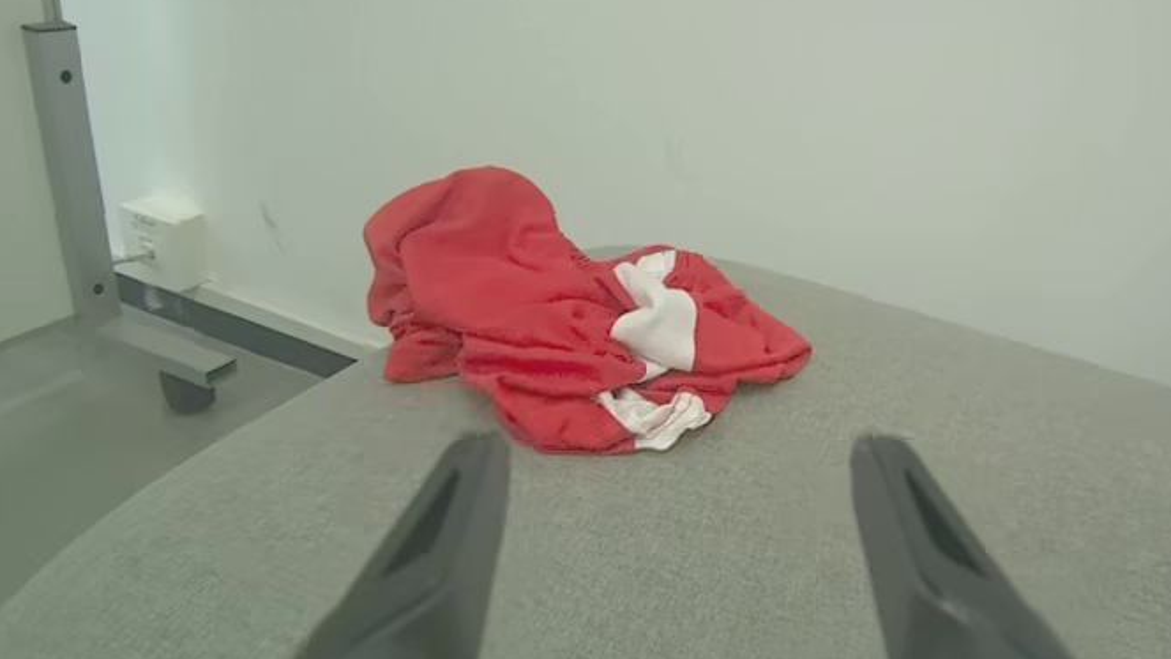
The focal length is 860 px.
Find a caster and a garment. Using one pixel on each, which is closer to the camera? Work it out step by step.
Caster: at (191, 396), depth ≈ 91.7 cm
Garment: at (576, 313), depth ≈ 39.0 cm
Comparison: 39.0 < 91.7
Answer: garment
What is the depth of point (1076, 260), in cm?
67.4
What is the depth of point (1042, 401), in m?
0.43
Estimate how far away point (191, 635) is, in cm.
26.6
